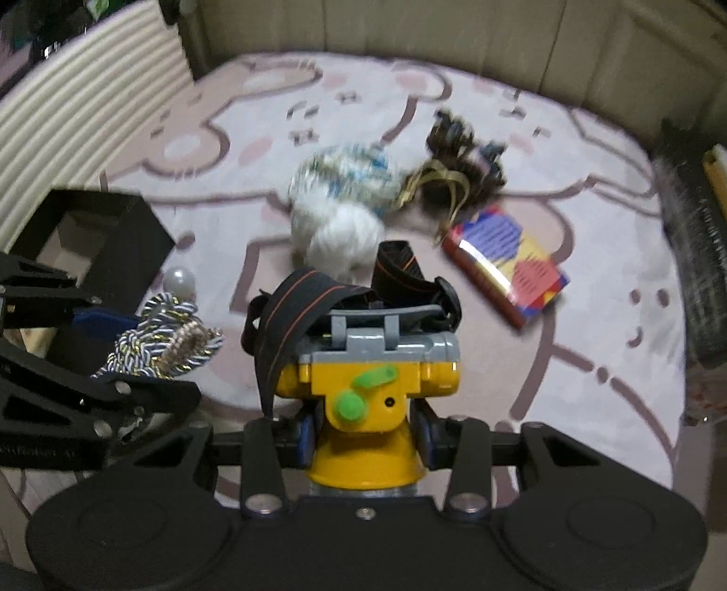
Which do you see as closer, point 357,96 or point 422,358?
point 422,358

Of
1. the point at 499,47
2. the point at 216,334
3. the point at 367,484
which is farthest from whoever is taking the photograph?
the point at 499,47

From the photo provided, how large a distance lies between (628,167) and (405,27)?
376 millimetres

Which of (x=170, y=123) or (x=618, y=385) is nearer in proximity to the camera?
(x=618, y=385)

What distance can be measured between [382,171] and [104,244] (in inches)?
8.85

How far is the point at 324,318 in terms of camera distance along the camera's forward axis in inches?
4.74

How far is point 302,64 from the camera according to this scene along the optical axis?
452 millimetres

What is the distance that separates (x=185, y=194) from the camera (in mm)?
317

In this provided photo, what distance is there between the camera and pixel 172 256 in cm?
27.8

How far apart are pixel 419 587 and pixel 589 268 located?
309 millimetres

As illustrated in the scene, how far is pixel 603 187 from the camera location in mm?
321

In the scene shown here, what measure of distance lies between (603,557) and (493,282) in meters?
0.219

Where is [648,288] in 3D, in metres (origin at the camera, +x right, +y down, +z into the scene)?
(0.279, -0.013, 0.257)

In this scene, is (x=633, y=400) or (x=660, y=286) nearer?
(x=633, y=400)

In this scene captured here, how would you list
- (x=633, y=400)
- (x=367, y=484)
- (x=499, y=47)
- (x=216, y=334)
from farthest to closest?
1. (x=499, y=47)
2. (x=633, y=400)
3. (x=216, y=334)
4. (x=367, y=484)

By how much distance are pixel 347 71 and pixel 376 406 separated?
19.20 inches

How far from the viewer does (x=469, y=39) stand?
39.1 centimetres

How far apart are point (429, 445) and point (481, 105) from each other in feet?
1.418

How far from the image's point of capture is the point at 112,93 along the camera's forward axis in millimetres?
346

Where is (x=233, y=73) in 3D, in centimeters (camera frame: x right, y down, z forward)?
(-21.7, -37.3, 46.7)

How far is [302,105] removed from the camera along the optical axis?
38.6 centimetres

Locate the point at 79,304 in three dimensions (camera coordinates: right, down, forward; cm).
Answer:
(-15.0, 0.2, 13.9)

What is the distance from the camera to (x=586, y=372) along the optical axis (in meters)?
0.221
